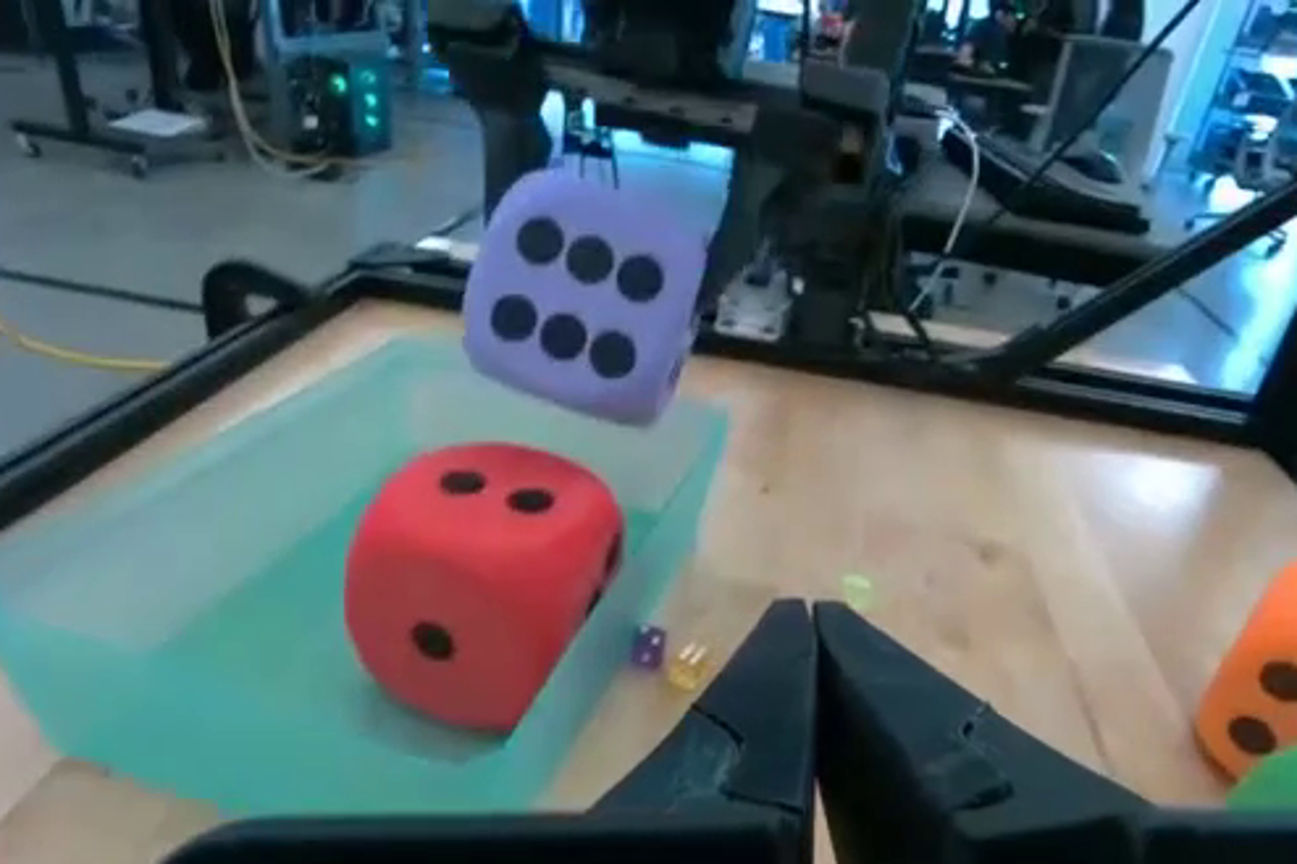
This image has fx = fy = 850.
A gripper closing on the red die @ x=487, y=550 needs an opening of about 3.1 in.
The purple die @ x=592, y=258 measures 3.2 in across.
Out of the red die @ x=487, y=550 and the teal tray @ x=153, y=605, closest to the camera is the red die.
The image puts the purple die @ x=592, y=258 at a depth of 12.0 in.
